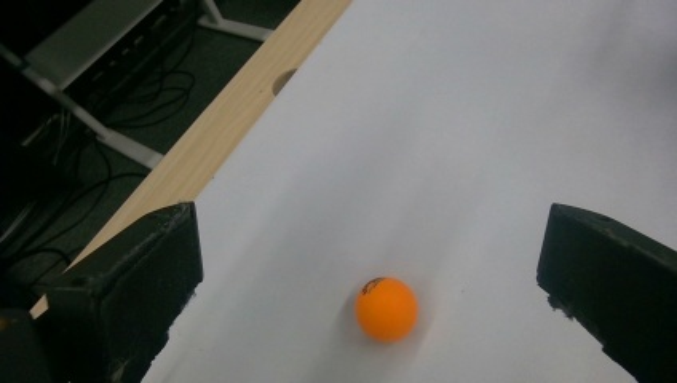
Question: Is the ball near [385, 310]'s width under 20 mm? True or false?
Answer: False.

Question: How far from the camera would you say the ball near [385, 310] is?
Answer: The ball near [385, 310] sits about 211 mm away.

